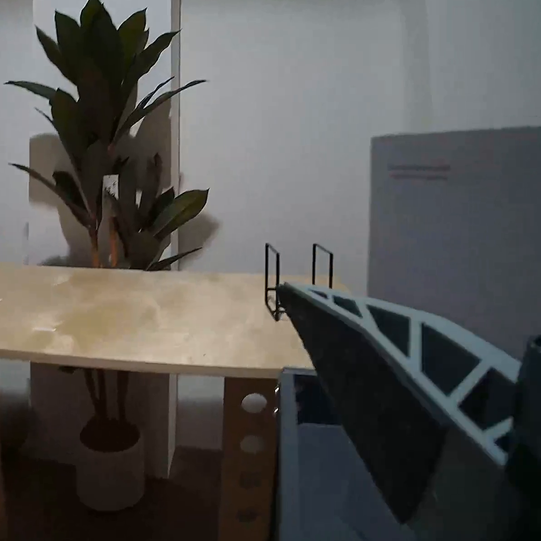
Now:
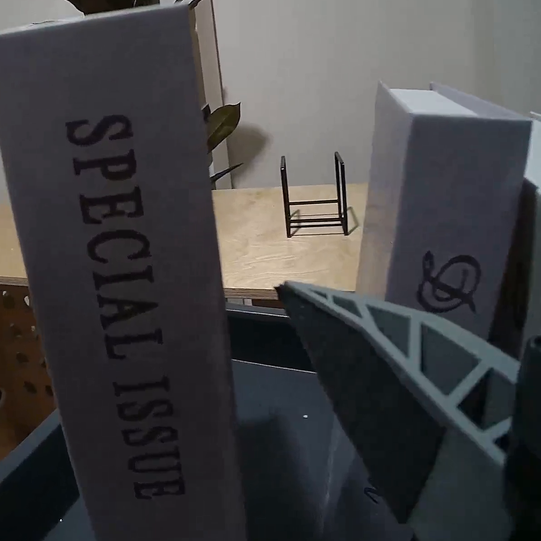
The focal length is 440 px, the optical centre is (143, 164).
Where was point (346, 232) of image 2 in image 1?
hidden
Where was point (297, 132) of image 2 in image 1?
[242, 223]
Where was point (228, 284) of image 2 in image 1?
[244, 365]
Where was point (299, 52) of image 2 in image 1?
[255, 150]
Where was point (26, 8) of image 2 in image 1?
out of view
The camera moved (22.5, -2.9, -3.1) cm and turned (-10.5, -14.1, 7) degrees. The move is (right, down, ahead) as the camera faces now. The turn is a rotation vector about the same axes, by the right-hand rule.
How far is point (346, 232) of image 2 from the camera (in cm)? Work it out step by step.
Same point in image 1: hidden, so can't triangulate
Estimated depth: about 81.8 cm
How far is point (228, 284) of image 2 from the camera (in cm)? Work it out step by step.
Same point in image 1: (244, 365)
Lens distortion: small
Corrected for the turn = (244, 365) rotated by (10.5, 14.1, -7) degrees = (377, 268)
Disparity in x = 377 - 228 = 149 px
Pixels from centre = 377 - 143 = 234 px
Depth = (focal length * move right - pixels from centre * move ahead) / disparity = (440 * 22.5 - 234 * (-3.1)) / 149 = (9900 - (-725.4)) / 149 = 10625.4 / 149 = 71.3 cm
